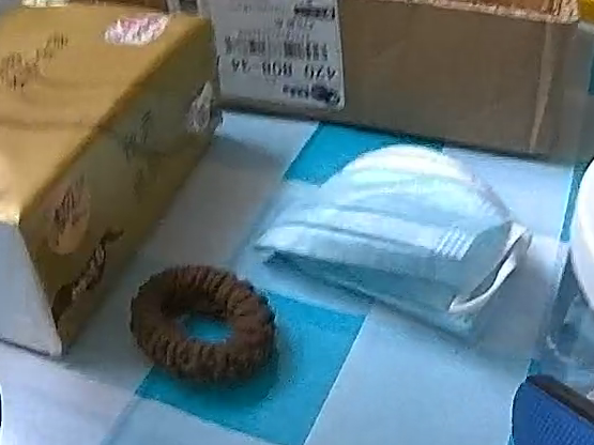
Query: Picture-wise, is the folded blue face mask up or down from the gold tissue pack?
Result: down
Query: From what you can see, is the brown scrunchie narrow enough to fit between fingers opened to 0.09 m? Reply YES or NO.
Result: YES
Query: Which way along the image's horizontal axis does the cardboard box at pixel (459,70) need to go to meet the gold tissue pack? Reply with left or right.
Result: left
